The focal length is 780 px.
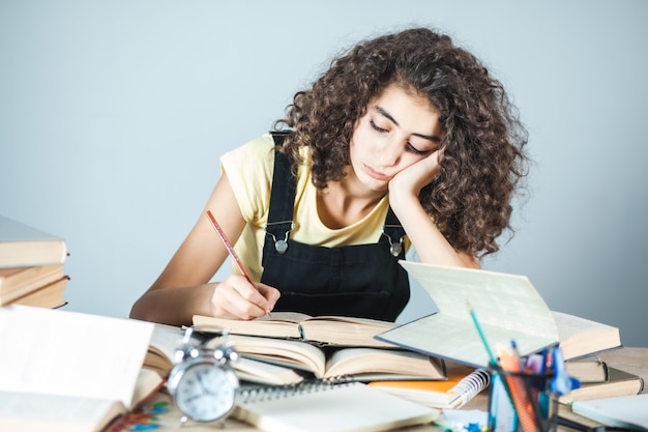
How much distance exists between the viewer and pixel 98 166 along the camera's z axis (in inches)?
112

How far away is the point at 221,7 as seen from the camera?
2.86 meters

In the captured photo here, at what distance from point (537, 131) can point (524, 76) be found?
0.68 ft

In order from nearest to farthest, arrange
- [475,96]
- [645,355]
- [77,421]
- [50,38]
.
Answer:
[77,421] → [645,355] → [475,96] → [50,38]

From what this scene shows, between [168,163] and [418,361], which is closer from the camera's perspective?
[418,361]

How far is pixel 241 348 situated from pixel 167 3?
196 centimetres

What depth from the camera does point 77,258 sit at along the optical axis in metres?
2.87

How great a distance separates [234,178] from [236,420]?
1004 millimetres

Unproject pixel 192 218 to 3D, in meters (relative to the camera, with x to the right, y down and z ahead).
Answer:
(-0.49, 0.01, 2.91)

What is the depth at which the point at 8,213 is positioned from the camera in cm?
279

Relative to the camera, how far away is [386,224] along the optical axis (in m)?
2.12

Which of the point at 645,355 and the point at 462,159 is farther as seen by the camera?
the point at 462,159

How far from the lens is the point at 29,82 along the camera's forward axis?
109 inches

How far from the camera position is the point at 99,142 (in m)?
2.83

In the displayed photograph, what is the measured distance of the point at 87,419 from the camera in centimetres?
89

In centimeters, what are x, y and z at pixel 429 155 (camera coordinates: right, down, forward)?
(26, -15, 197)

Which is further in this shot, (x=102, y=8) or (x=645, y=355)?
(x=102, y=8)

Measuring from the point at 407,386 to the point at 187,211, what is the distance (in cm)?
187

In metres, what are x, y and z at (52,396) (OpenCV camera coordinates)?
(-0.34, 0.22, 0.97)

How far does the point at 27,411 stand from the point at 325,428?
13.8 inches

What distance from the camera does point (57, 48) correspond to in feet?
9.15

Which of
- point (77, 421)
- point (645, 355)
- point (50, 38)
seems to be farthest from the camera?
point (50, 38)

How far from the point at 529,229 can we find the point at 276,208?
129 centimetres
